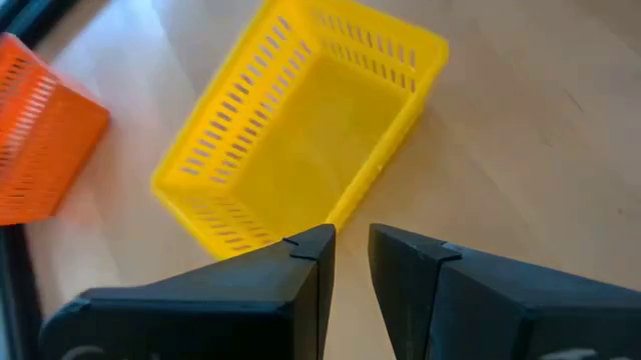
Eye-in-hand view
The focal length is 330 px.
Question: Estimate how far from the lens the point at (301, 52) is. In centimetres, please. Round it.
Answer: The photo places the point at (301, 52) at a depth of 23 centimetres.

Question: How far is the point at (351, 162) from me, looking through this camera (centimetres)? Round it.
Answer: The distance from the camera to the point at (351, 162) comes out to 21 centimetres.

Question: Which of these is closer to the viewer: the point at (438, 106) or the point at (316, 274)?
Answer: Depth-wise, of the point at (438, 106) and the point at (316, 274), the nearer is the point at (316, 274).

Question: How far does the point at (318, 24) lie from the point of view of this shot (centimetres)? Round it.
Answer: The depth of the point at (318, 24) is 22 centimetres.

Question: Is the point at (62, 127) out past 17 centimetres from the camera? Write 1 for yes and 0 for no.
Answer: 1

Question: Report the depth value at the point at (4, 131). In centimetres, please. Round it.
Answer: Along the camera's viewing axis, the point at (4, 131) is 34 centimetres out.

